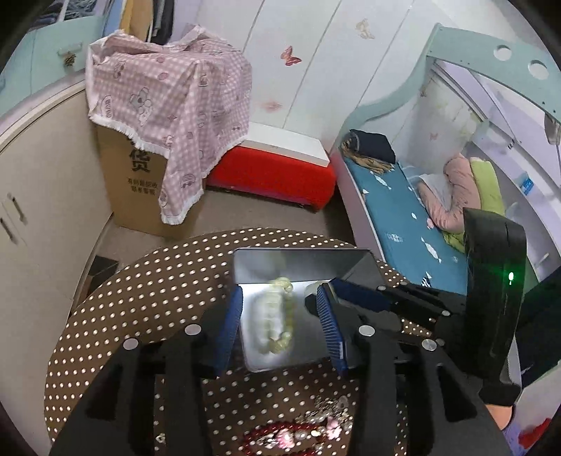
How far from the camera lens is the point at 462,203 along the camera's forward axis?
95.8 centimetres

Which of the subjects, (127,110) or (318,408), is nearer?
(318,408)

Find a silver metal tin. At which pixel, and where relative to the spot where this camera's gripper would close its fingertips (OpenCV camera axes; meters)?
(302, 260), offset (0.019, -0.011, 0.068)

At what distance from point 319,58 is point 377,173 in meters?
0.817

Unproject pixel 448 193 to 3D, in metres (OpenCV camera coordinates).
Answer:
(1.091, -0.267, 1.092)

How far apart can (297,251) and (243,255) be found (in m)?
0.046

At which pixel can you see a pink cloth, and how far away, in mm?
[168,105], 489 mm

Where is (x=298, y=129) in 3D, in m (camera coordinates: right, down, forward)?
(0.118, -0.716, 1.352)

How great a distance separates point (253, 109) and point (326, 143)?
1.858 ft

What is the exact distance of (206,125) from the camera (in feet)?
2.173

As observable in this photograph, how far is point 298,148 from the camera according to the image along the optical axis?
119.1cm

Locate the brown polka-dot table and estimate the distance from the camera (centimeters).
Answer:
(140,302), 17.1 centimeters

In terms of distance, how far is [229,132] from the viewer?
991mm

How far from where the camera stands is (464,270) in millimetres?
948

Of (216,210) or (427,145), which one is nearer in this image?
(216,210)

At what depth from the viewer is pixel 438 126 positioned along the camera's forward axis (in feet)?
3.978

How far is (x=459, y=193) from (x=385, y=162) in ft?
1.767

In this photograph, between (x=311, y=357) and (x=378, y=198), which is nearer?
(x=311, y=357)

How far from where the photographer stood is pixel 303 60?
97.9 centimetres

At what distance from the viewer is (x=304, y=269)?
21.4 centimetres

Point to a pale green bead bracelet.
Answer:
(275,317)
